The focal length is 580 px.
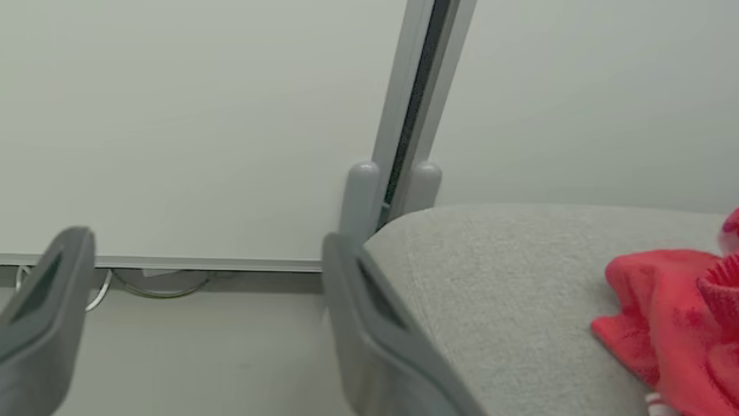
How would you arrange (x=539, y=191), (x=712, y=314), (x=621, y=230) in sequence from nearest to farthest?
(x=712, y=314) < (x=621, y=230) < (x=539, y=191)

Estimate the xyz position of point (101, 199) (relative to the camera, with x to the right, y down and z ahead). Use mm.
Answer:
(-336, -12, 678)

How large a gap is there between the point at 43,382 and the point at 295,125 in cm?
63.1

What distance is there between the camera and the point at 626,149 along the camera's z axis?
819 millimetres

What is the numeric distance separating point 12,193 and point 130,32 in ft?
0.866

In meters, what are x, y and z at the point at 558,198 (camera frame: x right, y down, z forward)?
(0.240, -0.012, 0.845)

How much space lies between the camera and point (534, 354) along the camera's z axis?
0.345 m

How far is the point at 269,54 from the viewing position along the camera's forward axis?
2.078ft

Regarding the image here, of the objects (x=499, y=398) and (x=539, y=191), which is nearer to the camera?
(x=499, y=398)

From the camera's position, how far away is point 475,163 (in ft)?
2.574

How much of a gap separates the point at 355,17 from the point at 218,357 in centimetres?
45.2

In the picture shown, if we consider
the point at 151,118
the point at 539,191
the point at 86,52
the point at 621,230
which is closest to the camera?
the point at 621,230

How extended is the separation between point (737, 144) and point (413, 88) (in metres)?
0.432

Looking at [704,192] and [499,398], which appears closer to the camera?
[499,398]

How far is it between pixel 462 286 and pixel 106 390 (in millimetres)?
478

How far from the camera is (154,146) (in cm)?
65.7

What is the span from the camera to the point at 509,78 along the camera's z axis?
0.725 metres

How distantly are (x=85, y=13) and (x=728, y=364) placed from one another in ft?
1.919

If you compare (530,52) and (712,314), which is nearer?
(712,314)

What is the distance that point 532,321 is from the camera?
1.199 feet

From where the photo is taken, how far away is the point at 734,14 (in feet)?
2.429

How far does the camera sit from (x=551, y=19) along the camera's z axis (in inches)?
27.31

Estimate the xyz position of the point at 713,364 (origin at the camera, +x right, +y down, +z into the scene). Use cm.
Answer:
(13.9, 6.5, 27.4)
